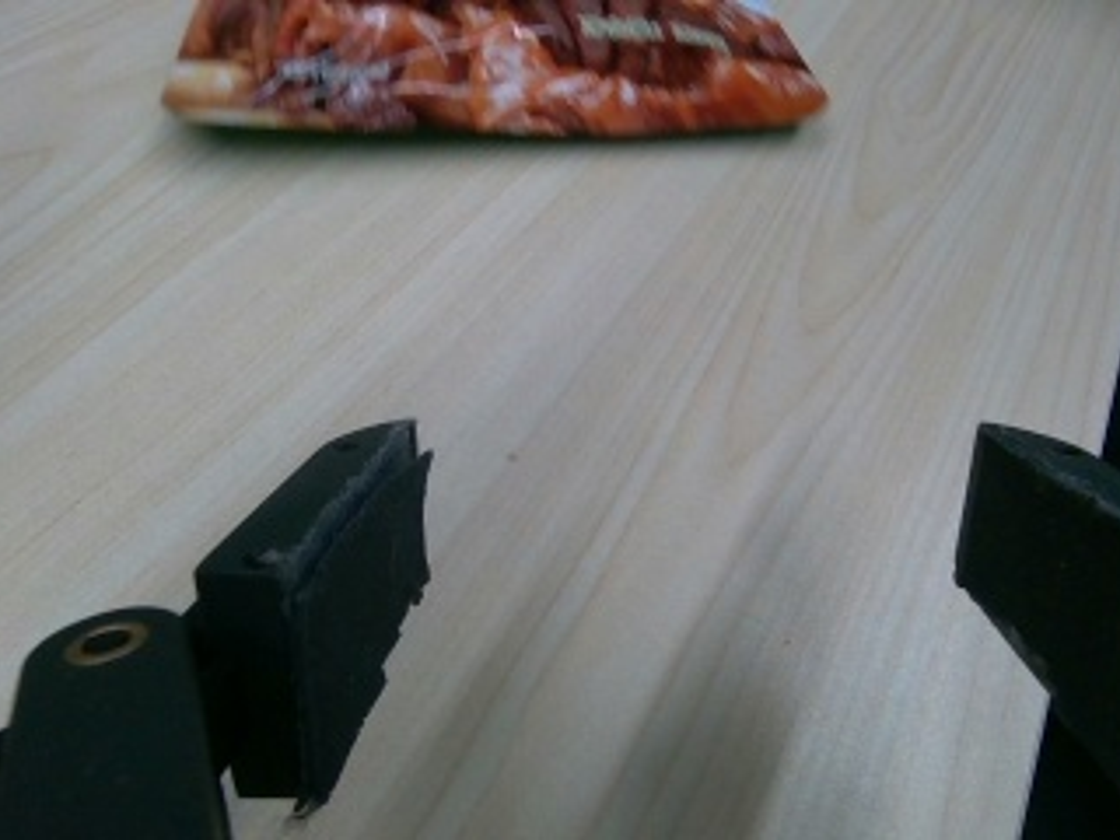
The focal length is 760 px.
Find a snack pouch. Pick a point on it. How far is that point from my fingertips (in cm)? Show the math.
Where the fingertips would meet: pixel (691, 470), depth ≈ 11.4 cm
Snack pouch: pixel (551, 68), depth ≈ 18.6 cm
Forward = object depth − fingertip depth = 18.6 − 11.4 = 7.2 cm
Right of the fingertips ≈ -2.8 cm
Down from the fingertips ≈ -9.4 cm
Total distance = √(forward² + right² + down²) = √(7.2² + (-2.8)² + (-9.4)²) = 12.2 cm
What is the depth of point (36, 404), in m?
0.140
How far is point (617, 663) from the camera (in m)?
0.129
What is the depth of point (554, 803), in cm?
11.7
